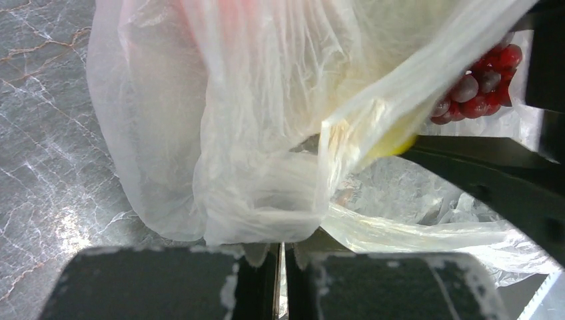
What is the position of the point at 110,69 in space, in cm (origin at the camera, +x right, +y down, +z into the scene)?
(-9.2, -4.8, 15.0)

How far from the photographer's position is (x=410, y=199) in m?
0.238

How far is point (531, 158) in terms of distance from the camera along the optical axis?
0.113 m

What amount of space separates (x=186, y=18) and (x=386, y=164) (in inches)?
6.81

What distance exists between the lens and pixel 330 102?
0.132 metres

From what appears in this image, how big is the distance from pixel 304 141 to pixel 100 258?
104 mm

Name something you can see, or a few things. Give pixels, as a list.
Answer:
- bag (252, 133)

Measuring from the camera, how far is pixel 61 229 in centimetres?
13.5

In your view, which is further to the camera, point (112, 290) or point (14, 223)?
point (14, 223)

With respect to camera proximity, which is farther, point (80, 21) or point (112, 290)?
point (80, 21)

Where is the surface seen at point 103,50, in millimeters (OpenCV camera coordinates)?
(-96, -58, 149)

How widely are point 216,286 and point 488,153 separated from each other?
0.131 meters

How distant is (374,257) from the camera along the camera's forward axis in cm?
3.3

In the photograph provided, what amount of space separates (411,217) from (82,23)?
255mm

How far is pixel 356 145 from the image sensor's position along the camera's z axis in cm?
12.0

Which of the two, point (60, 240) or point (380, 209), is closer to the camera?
point (60, 240)

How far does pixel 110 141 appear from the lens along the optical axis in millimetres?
147

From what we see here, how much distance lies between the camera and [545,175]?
0.314 ft
